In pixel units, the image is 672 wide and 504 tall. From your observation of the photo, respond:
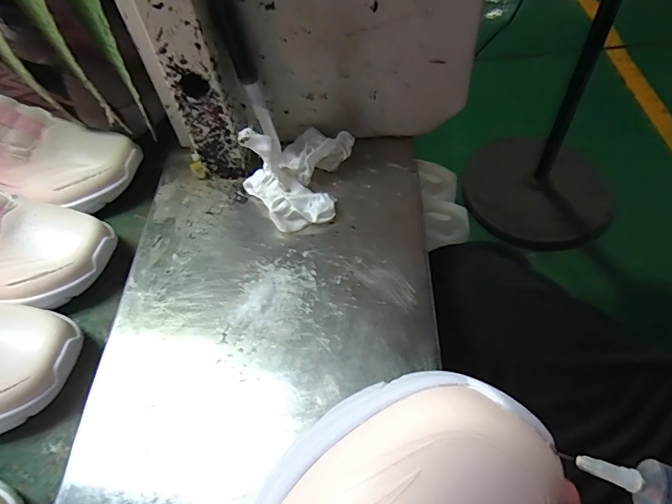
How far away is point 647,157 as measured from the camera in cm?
165.9

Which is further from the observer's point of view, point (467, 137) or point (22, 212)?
point (467, 137)

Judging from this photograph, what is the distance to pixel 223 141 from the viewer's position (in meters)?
0.39

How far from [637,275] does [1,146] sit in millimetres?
1302

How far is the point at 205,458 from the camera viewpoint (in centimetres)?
28.1

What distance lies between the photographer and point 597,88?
1.63 metres

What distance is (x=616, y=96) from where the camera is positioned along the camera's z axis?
1621 mm

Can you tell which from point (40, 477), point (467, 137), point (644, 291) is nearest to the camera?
point (40, 477)

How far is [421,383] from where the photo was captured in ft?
0.50

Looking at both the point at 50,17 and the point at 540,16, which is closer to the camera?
the point at 50,17

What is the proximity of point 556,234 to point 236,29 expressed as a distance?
110.8 cm

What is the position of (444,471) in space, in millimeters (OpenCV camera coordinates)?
(31, 62, 131)

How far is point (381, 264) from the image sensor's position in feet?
1.15

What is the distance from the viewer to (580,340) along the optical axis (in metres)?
0.35

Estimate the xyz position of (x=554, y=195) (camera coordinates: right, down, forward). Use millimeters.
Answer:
(604, -157, 1271)

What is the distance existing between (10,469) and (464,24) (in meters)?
0.46

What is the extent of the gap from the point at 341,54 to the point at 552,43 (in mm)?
1924

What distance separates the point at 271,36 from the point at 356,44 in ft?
0.22

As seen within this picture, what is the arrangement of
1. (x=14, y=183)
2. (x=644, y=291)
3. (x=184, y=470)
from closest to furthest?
(x=184, y=470), (x=14, y=183), (x=644, y=291)

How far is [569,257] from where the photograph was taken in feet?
3.92

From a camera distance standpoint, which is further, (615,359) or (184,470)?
(615,359)

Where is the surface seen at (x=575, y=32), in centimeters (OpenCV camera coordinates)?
(97.8, -89.8, 187.4)

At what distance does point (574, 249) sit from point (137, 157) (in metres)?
1.11
